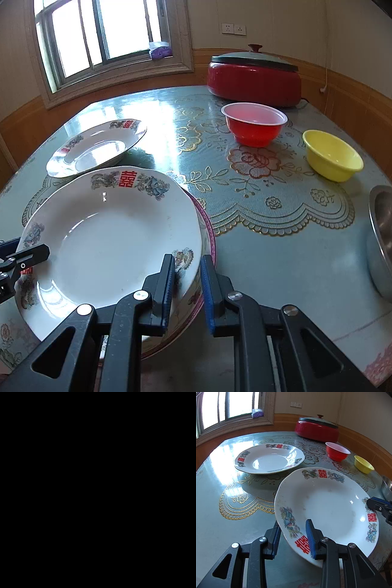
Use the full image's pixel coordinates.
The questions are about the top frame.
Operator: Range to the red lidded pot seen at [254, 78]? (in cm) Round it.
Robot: about 43cm
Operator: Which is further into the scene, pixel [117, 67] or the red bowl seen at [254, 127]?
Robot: pixel [117, 67]
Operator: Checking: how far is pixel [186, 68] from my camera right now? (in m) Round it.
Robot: about 1.13m
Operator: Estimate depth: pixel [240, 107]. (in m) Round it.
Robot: about 0.33m
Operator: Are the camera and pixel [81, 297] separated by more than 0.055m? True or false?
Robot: true
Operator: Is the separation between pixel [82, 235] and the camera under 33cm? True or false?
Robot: true
